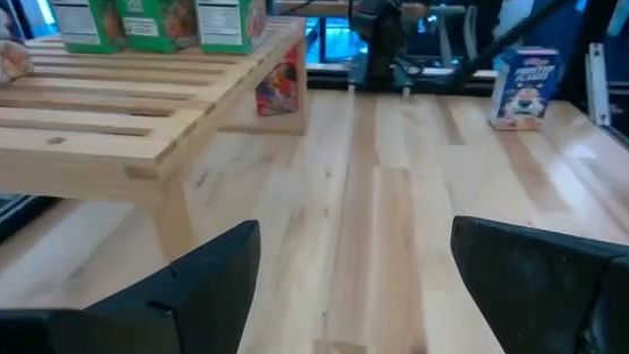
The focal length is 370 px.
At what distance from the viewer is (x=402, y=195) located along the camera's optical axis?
443 mm

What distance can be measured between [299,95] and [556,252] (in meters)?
0.506

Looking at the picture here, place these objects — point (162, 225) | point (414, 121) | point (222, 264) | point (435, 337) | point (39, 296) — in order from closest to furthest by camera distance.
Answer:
point (222, 264) < point (162, 225) < point (435, 337) < point (39, 296) < point (414, 121)

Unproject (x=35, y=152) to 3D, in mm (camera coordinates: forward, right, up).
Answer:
(177, -133, 12)

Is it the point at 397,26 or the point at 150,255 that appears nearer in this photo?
the point at 150,255

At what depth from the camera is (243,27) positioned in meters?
0.312

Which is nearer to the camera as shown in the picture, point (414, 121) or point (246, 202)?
point (246, 202)

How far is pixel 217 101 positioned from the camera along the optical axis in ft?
0.767

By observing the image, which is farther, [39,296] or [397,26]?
[397,26]

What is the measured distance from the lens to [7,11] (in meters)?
0.254

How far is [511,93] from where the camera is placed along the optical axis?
558mm

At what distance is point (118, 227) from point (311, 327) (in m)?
0.239

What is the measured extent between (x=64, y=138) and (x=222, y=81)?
0.109 metres

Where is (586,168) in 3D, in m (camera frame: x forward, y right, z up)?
(0.494, 0.371, 0.012)

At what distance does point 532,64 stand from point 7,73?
609 mm

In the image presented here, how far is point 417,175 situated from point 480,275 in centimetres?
40.3

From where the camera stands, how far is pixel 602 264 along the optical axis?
59 mm

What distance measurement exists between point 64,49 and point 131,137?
0.228m

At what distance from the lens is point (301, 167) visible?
19.61 inches

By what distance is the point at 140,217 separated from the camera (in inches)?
16.08

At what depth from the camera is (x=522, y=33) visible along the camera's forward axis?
0.667 meters

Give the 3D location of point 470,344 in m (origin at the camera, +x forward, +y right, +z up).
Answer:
(0.278, 0.119, -0.127)

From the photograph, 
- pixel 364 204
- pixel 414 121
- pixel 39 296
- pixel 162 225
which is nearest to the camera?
pixel 162 225
